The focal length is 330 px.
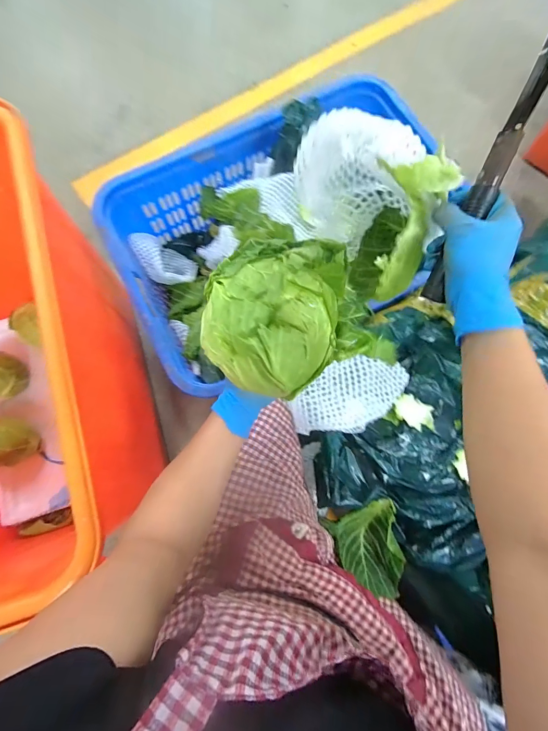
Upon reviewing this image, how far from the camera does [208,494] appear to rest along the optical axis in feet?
1.23

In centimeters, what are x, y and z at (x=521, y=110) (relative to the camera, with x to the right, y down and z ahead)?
(22.2, -22.8, 29.7)

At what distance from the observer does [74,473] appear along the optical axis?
0.42 m

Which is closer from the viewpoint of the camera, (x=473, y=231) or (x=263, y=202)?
(x=473, y=231)

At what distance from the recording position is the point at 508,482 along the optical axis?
0.820 feet

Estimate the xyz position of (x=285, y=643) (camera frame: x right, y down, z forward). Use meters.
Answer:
(0.008, 0.195, 0.234)

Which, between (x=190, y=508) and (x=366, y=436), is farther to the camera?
(x=366, y=436)

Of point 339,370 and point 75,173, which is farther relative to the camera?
point 75,173

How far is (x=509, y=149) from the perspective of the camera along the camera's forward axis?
0.999 feet

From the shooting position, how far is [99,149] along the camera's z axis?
123.9 centimetres

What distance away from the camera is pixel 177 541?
1.075 ft

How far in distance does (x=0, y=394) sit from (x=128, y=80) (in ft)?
4.40

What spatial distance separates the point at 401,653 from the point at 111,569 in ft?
1.26

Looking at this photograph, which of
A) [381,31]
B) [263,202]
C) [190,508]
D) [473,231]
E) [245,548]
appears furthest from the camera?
[381,31]

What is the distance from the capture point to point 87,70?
1309 millimetres

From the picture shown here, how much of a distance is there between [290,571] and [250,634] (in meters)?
0.24

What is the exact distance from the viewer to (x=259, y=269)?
323 mm

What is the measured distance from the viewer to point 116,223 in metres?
0.79

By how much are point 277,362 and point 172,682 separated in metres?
0.21

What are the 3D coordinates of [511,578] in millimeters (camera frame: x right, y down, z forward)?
(166, 149, 232)

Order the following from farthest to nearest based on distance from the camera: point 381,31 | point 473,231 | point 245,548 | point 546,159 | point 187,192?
1. point 381,31
2. point 546,159
3. point 187,192
4. point 245,548
5. point 473,231

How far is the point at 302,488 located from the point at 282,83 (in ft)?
4.96

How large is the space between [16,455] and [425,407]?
99.8 cm
